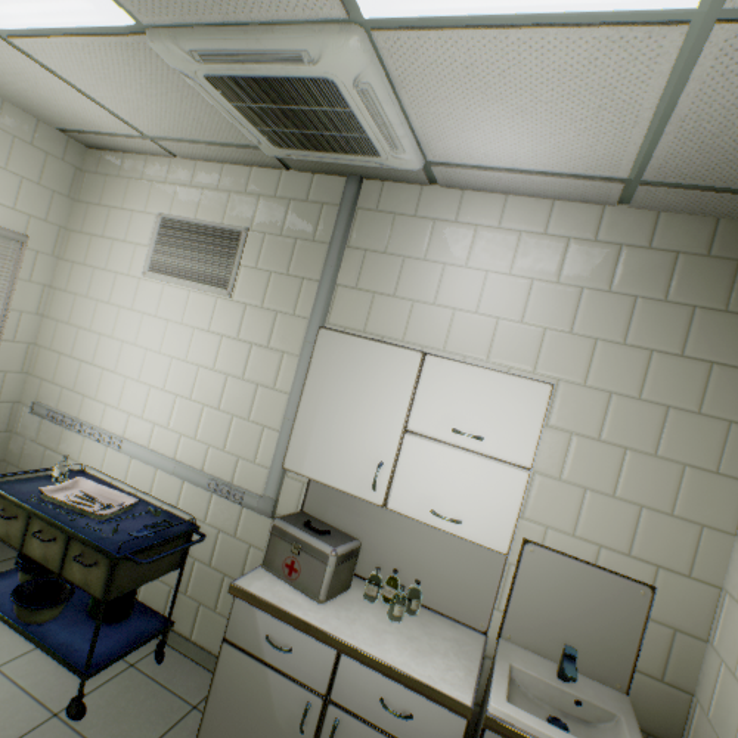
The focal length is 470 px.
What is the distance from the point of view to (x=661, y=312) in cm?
238

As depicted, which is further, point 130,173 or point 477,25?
point 130,173

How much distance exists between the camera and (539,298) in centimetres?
257

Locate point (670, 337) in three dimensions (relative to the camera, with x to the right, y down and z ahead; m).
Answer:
(1.47, -0.16, 2.36)

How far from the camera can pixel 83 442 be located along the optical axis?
3.58 meters

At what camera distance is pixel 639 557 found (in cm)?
235

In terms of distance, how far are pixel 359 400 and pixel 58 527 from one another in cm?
179

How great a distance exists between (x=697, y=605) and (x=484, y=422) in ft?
4.21

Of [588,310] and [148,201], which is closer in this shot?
[588,310]

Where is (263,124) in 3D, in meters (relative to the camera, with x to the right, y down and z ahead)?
(-0.54, -1.26, 2.36)

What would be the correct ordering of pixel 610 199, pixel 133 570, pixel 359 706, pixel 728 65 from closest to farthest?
1. pixel 728 65
2. pixel 359 706
3. pixel 610 199
4. pixel 133 570

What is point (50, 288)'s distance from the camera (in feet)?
12.5

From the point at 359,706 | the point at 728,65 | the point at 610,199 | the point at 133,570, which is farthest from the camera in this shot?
the point at 133,570

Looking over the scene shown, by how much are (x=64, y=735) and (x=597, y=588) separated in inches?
108

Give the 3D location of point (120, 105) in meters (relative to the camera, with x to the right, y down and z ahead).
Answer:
(-1.50, -1.59, 2.74)

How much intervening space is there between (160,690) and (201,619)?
16.8 inches

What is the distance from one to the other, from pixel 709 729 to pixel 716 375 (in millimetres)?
1494

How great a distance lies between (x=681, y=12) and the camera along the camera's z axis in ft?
4.14

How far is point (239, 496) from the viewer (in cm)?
303

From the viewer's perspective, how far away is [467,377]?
226 centimetres

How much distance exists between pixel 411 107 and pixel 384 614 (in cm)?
243

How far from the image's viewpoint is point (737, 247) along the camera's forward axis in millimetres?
2298

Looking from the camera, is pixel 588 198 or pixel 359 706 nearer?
pixel 359 706
